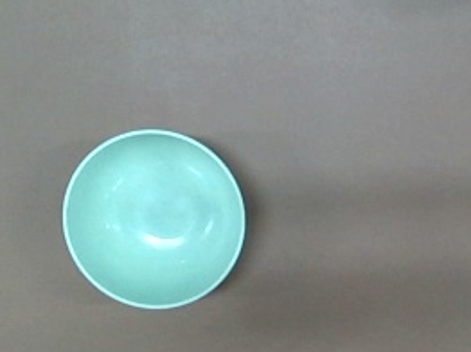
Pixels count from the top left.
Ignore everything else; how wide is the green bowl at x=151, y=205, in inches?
5in, roughly.
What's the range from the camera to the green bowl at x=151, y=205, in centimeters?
56cm from the camera.
